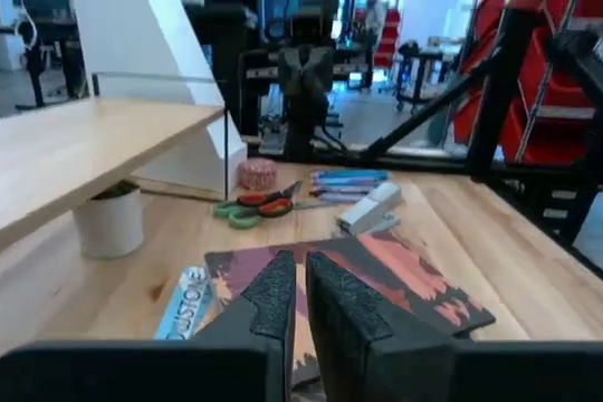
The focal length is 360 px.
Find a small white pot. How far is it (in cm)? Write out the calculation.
Location: (109, 219)
Opposite edges: (78, 227), (142, 214)
Apparent size = sqrt((142 - 78)^2 + (227 - 214)^2) = 65 px
Physical size: about 7.1 cm
Distance = focal length * physical size / apparent size = 360 * 7.1 / 65 = 39.3 cm
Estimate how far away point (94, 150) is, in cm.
31.5
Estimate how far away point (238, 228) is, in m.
0.493
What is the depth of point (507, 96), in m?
0.668
